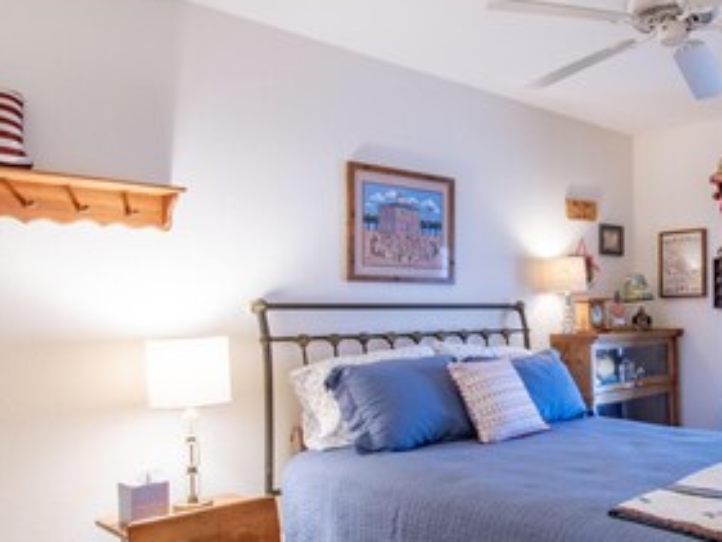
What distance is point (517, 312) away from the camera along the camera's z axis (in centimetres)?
425

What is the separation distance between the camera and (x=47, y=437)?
2860mm

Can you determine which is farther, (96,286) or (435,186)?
(435,186)

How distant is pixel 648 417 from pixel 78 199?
11.6 feet

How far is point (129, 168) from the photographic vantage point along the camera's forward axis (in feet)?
10.1

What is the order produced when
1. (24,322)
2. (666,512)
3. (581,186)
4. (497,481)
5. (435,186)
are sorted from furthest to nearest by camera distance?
(581,186) > (435,186) > (24,322) > (497,481) > (666,512)

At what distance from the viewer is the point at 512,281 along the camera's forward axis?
4.25 metres

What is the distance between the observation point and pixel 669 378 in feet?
15.0

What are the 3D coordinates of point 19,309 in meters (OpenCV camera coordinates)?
(-1.12, 0.15, 2.84)

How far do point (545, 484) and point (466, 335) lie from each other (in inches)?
70.5

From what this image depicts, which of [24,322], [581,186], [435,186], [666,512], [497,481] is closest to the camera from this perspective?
[666,512]

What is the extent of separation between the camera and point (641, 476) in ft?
7.42

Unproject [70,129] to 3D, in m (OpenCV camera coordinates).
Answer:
(-0.99, -0.49, 2.98)

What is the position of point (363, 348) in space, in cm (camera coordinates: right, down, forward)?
(4, 38, 361)

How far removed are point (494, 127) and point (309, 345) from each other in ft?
5.69

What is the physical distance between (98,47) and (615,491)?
8.05 feet

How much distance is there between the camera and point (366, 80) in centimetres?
373

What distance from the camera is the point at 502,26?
3.24 metres

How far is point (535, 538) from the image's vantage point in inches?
76.3

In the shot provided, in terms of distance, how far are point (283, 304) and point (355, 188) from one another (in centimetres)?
67

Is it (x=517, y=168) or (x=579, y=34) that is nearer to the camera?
(x=579, y=34)

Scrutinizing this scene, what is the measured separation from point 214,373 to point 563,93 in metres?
2.57

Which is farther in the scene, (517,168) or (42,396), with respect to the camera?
(517,168)
